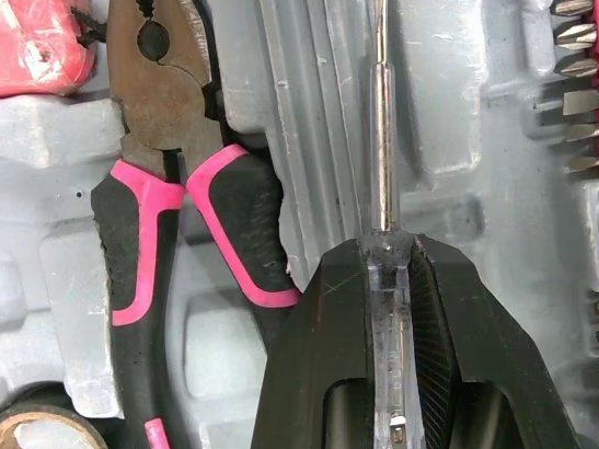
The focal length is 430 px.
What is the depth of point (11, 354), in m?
0.122
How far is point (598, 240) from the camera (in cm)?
11.0
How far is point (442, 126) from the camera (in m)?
0.110
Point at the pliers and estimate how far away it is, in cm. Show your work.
Position in the image: (161, 67)
Edge pixels: (97, 224), (281, 200)
Apparent span = √((281 - 97)² + (224 - 200)²) = 186 px
Actual span ≈ 4.8 cm
Distance from the camera = focal length × actual span / apparent span = 430 × 4.8 / 186 = 11.1 cm
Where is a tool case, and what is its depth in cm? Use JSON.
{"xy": [555, 239], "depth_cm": 11.5}
